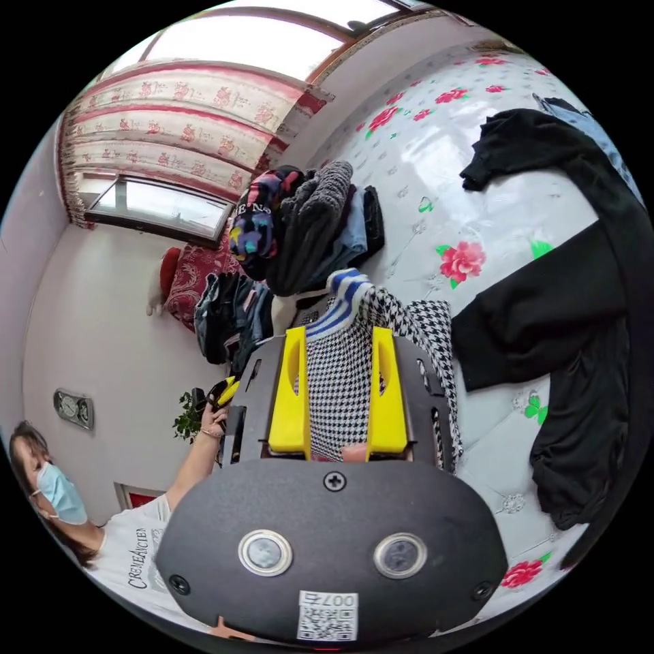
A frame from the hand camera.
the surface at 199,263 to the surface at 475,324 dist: 155.0 cm
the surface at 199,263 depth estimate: 116.7 cm
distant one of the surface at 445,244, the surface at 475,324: the surface at 445,244
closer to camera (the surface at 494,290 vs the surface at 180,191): the surface at 494,290
